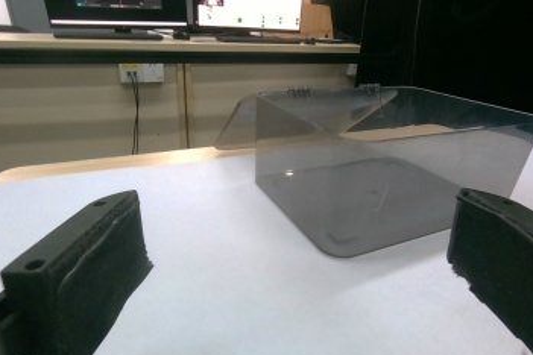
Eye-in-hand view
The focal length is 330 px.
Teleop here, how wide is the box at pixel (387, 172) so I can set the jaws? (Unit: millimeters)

~258 millimeters

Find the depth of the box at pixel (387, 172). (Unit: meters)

~0.236 meters

